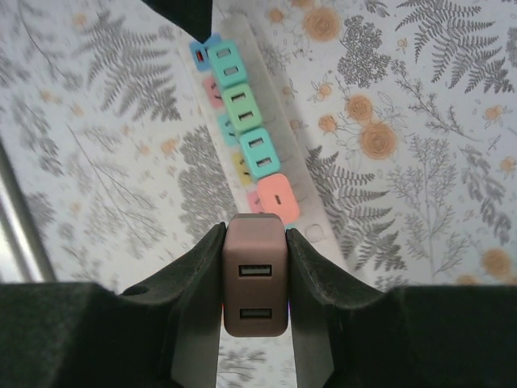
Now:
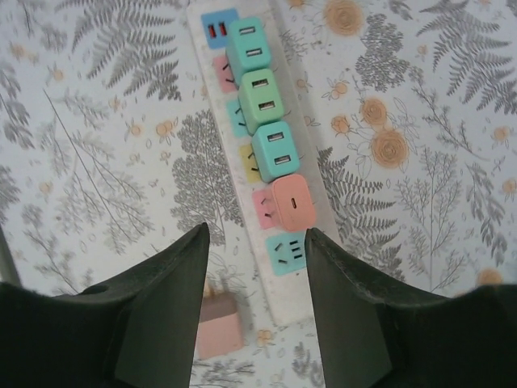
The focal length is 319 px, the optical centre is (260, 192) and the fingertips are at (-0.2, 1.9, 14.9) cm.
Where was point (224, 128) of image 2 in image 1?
[216, 139]
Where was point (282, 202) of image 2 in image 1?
[266, 200]
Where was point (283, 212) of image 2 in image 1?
[269, 209]
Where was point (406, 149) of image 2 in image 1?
[395, 140]
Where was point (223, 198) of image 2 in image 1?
[224, 202]
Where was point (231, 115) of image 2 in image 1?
[222, 128]
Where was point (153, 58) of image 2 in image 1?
[154, 86]
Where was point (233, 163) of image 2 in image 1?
[228, 170]
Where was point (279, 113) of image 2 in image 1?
[257, 121]
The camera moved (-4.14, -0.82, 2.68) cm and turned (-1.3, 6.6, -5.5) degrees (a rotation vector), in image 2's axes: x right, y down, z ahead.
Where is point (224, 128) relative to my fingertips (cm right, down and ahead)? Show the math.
Match in image 1: (216, 139)
Lens distortion: small
With the camera's turn undone = (216, 139) rotated by (1.3, -6.6, 5.5) degrees = (183, 124)
Disparity in x = 183 - 224 = -41 px
Pixels from centre = 183 - 260 = -77 px
Depth = (focal length · move right - pixels from centre · move ahead) / disparity = (319 · (-4.14) - (-77) · 2.68) / (-41) = (-1320.66 - (-206.36)) / (-41) = -1114.3 / (-41) = 27.2 cm
Right of the camera = (x - centre x) · depth / focal length = (224 - 260) · 27.2 / 319 = -3.1 cm
Down from the camera = (y - centre y) · depth / focal length = (128 - 192) · 27.2 / 319 = -5.5 cm
From the fingertips = (right, down, depth) - fingertips = (-3.1, -5.5, 27.2) - (-0.2, 1.9, 14.9) = (-2.9, -7.4, 12.3) cm
If I closed now, would that point be between the fingertips? no
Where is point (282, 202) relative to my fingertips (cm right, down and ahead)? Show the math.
Match in image 1: (266, 200)
Lens distortion: small
With the camera's turn undone = (266, 200) rotated by (1.3, -6.6, 5.5) degrees = (229, 192)
Disparity in x = 229 - 282 = -53 px
Pixels from centre = 229 - 260 = -31 px
Depth = (focal length · move right - pixels from centre · move ahead) / disparity = (319 · (-4.14) - (-31) · 2.68) / (-53) = (-1320.66 - (-83.08)) / (-53) = -1237.58 / (-53) = 23.4 cm
Right of the camera = (x - centre x) · depth / focal length = (282 - 260) · 23.4 / 319 = 1.6 cm
Down from the camera = (y - centre y) · depth / focal length = (202 - 192) · 23.4 / 319 = 0.7 cm
From the fingertips = (right, down, depth) - fingertips = (1.6, 0.7, 23.4) - (-0.2, 1.9, 14.9) = (1.8, -1.2, 8.5) cm
If I closed now, would that point be between the fingertips? no
